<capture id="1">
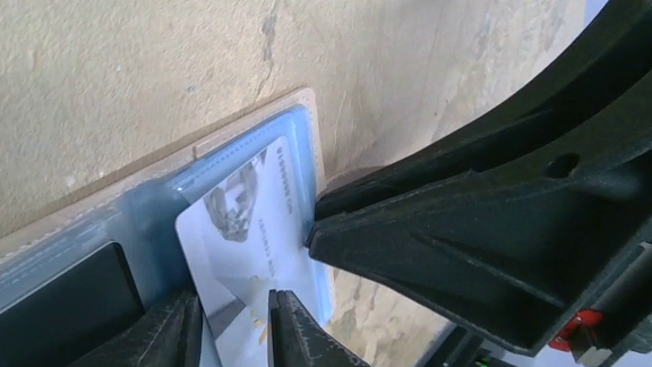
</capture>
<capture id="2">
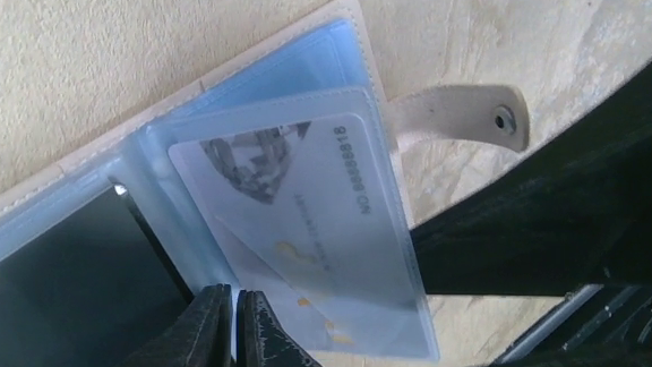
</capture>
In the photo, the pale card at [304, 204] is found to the right of the gripper.
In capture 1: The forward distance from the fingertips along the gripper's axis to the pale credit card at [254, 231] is 2.4 cm.
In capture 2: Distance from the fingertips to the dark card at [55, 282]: 5.1 cm.
